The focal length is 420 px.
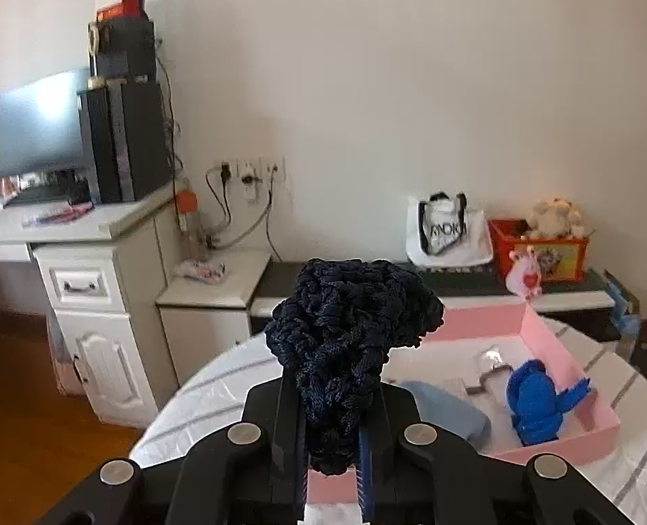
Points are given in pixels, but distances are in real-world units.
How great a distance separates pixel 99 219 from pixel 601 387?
1.223 m

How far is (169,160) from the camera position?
137.5cm

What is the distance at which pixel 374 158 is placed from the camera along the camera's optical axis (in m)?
1.439

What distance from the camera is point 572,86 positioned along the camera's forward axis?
128.7 centimetres

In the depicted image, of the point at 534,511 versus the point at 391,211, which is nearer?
the point at 534,511

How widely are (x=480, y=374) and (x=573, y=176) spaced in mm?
1284

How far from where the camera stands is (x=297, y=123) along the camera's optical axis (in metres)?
1.393

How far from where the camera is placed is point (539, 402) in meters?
0.409

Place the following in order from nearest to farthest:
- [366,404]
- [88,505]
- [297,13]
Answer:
[88,505]
[366,404]
[297,13]

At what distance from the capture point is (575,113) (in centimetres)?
132.9

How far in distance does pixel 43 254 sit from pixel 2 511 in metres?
0.973

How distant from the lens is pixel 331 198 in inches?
59.19

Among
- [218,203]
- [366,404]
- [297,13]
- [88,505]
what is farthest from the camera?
[218,203]

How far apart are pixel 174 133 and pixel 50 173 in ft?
1.732

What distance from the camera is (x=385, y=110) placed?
1.367 meters

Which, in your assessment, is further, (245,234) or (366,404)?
(245,234)

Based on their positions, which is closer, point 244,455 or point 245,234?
point 244,455

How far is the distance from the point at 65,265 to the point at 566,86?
1.754 m

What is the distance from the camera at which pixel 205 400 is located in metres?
0.486

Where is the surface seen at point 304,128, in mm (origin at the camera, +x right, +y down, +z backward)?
(-64, -451, -1400)

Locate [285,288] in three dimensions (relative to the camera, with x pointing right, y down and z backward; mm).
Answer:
(-125, 86, -1400)

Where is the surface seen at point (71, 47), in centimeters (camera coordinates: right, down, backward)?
(-94.6, -80.9, -127.3)

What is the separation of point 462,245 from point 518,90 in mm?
589
